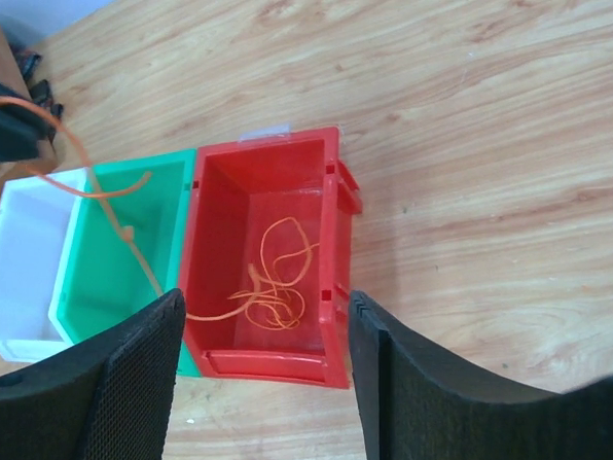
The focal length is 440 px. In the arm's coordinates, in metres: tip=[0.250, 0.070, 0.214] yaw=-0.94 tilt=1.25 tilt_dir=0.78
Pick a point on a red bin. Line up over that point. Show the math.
Red bin: pixel (214, 206)
Spot straight below the gripper: (388, 359)
Offset right in the image ~ -0.122 m
Offset up in the image ~ 0.121 m
Image right, in the arm's axes = (cos(yaw), sin(yaw)) = (cos(-0.94), sin(-0.94)) = (0.590, -0.808)
Image up, in the arm's axes = (-sin(yaw), cos(yaw)) = (0.808, 0.590)
Move = offset right * image right + offset up * image up = -0.122 * (0.590, -0.808) + 0.121 * (0.808, 0.590) = (0.026, 0.170) m
New position = tip + move = (0.250, 0.070) + (0.026, 0.170) = (0.276, 0.240) m
Length of the move = sqrt(0.026**2 + 0.170**2) = 0.172 m
Lined up already (within 0.02 m)? 0.172 >= 0.02, so no
